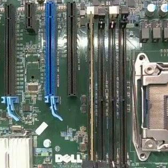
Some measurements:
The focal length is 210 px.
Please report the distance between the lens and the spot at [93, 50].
about 8.2 in

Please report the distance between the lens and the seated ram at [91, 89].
about 8.0 in

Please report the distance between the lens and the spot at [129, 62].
about 8.1 in

